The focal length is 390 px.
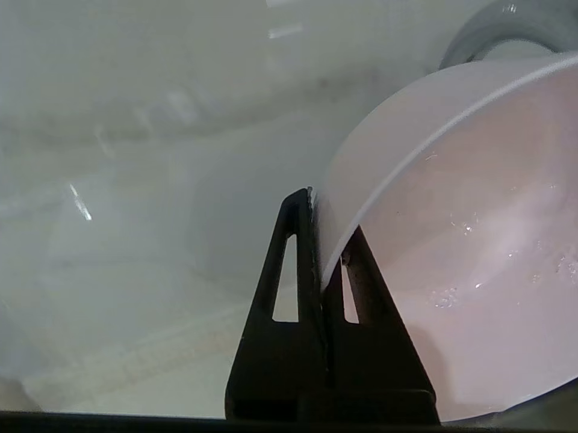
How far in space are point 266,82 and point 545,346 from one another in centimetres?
31.6

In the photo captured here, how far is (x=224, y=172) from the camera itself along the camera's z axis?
1.336 feet

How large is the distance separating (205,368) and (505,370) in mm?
383

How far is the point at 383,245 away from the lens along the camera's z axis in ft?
0.548

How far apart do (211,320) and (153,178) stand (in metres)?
0.194

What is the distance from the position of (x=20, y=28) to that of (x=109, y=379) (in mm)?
387

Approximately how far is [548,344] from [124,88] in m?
0.364

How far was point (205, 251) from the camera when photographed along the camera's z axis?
444 mm

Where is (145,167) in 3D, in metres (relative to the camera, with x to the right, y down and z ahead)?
(-0.144, -0.049, 0.386)

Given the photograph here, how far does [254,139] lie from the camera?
1.327 feet

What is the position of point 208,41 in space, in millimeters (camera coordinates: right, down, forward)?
(-73, -158, 349)

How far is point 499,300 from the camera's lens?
6.73 inches

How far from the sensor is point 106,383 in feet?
1.523

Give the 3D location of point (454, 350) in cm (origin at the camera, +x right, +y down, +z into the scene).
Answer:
(6.9, 5.6, 16.4)

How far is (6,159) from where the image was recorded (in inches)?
13.77

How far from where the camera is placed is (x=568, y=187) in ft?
0.511

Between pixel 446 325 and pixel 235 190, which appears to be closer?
pixel 446 325

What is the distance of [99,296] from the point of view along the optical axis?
436 mm

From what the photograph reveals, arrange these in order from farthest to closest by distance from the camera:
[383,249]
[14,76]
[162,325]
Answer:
[162,325] > [14,76] > [383,249]

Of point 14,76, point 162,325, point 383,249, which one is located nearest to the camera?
point 383,249

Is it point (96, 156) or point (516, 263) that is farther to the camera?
point (96, 156)

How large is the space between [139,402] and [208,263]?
0.184 meters
